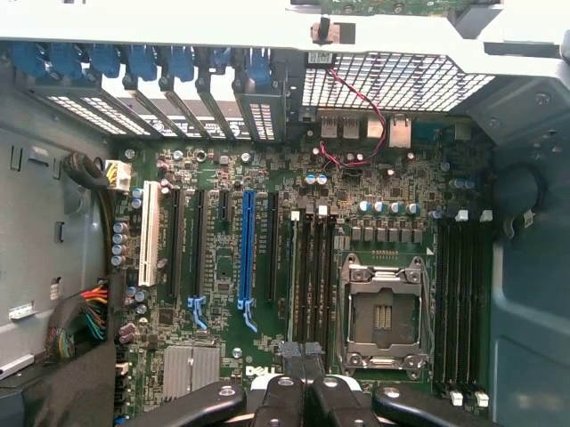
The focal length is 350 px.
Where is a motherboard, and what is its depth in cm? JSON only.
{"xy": [252, 248], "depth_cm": 29.6}
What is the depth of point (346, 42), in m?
0.152
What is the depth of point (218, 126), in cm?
26.1
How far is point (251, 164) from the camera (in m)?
0.303
